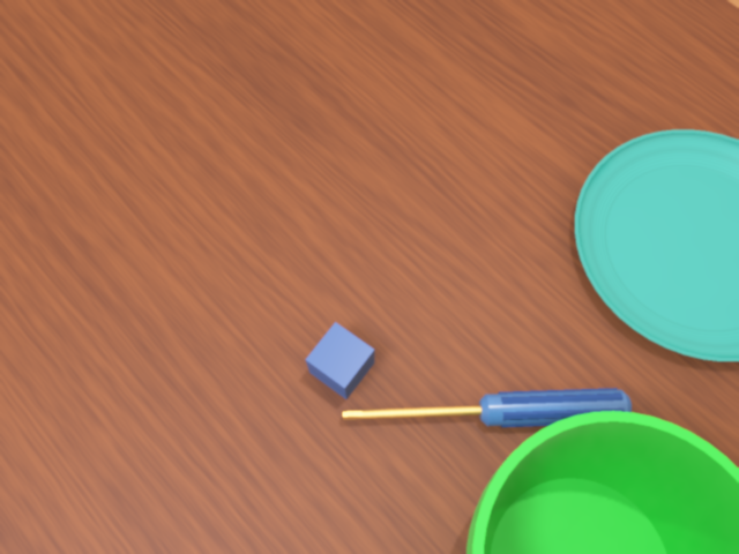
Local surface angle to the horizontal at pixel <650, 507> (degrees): 67
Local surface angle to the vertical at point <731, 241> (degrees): 90
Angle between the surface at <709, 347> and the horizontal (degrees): 24
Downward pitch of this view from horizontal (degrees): 67
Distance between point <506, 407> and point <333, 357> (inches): 4
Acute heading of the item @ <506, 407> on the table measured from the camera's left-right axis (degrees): 2
